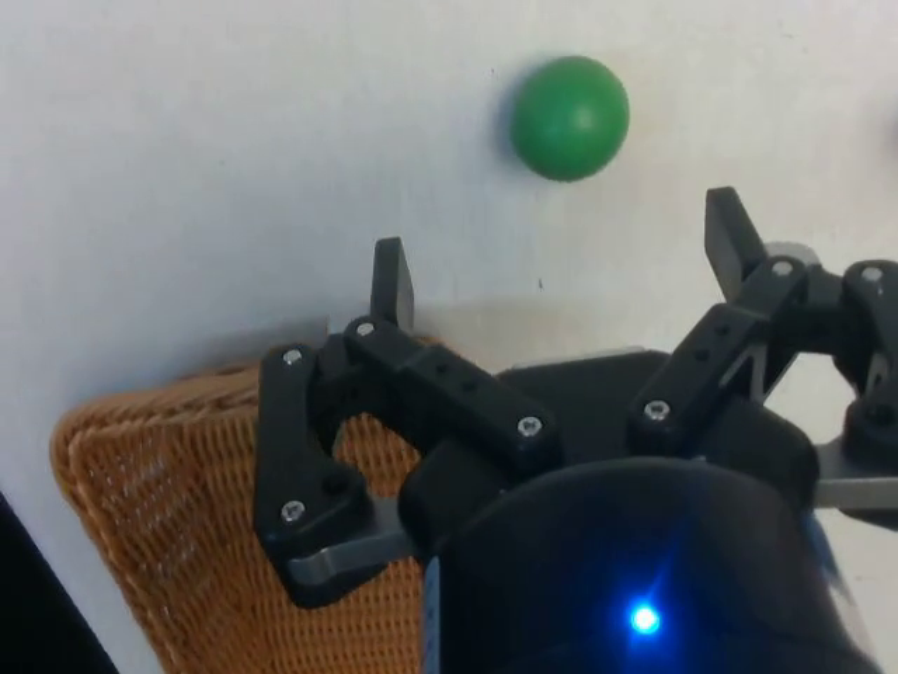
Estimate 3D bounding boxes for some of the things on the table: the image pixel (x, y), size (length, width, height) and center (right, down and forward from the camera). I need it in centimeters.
- green ball: [570, 118]; [3.9, 3.8, 4.2]; [4.3, -8.3, 31.5] cm

